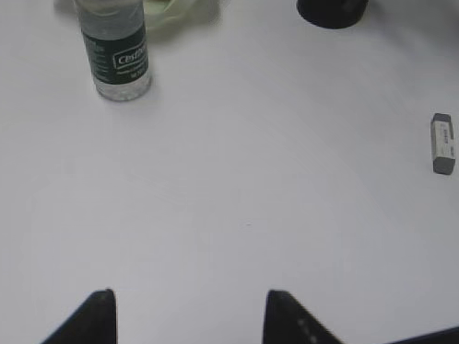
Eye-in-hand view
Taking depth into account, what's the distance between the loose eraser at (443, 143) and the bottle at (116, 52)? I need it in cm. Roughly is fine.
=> Just about 31 cm.
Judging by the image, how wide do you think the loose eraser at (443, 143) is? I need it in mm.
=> My estimate is 20 mm.
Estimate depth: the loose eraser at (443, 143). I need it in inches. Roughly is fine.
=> I'd estimate 16 in.
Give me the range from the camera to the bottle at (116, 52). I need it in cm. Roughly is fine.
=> About 41 cm from the camera.
